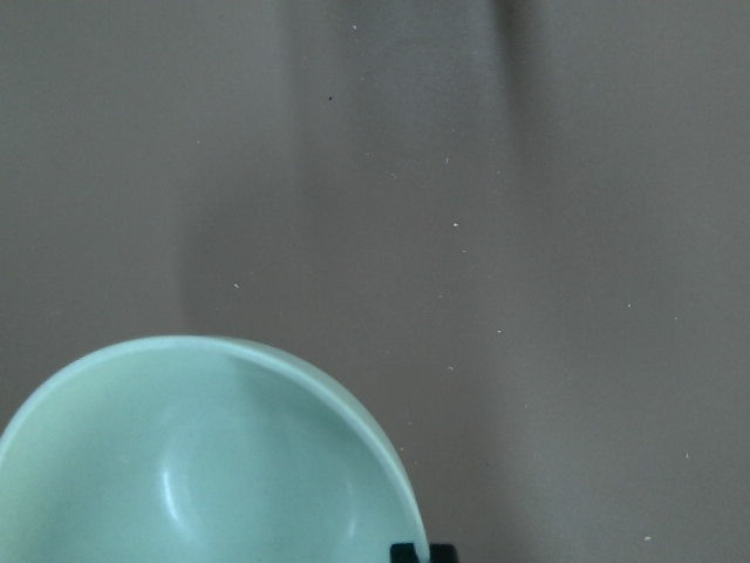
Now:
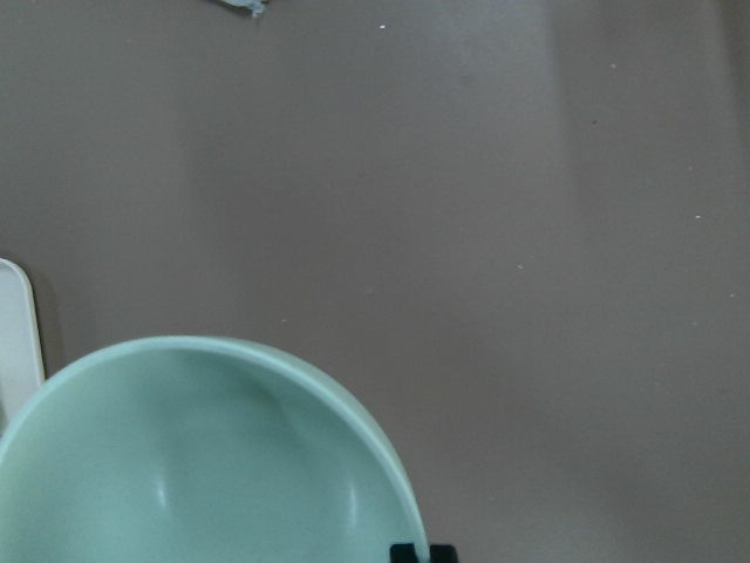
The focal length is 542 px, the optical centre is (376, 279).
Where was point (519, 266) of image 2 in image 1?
[232, 289]
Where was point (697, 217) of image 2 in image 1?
[450, 230]
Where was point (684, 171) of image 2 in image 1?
[435, 169]
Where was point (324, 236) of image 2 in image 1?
[4, 243]
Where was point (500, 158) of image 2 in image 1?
[212, 148]
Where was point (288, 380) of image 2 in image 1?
moved
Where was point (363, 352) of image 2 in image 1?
hidden
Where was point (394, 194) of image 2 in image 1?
[86, 191]
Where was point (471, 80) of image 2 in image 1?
[180, 48]
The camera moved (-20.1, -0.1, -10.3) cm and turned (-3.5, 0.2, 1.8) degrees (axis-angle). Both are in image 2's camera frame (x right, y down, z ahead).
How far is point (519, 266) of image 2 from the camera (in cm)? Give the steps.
Match in image 1: (232, 289)
Lens distortion: small
Without the rotation = (232, 289) rotated by (3.5, -0.2, -1.8) degrees = (230, 260)
Disparity in x = 230 − 519 = -289 px
Pixels from centre = 230 − 376 = -146 px
Depth = (focal length × move right − pixels from centre × move ahead) ÷ disparity = (542 × (-20.1) − (-146) × (-10.3)) ÷ (-289) = (-10894.2 − 1503.8) ÷ (-289) = -12398 ÷ (-289) = 42.9 cm
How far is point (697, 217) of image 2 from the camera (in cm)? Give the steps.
Match in image 1: (450, 230)
Lens distortion: small
Without the rotation = (450, 230) rotated by (3.5, -0.2, -1.8) degrees = (447, 194)
Disparity in x = 447 − 697 = -250 px
Pixels from centre = 447 − 376 = 71 px
Depth = (focal length × move right − pixels from centre × move ahead) ÷ disparity = (542 × (-20.1) − 71 × (-10.3)) ÷ (-250) = (-10894.2 − (-731.3)) ÷ (-250) = -10162.9 ÷ (-250) = 40.7 cm
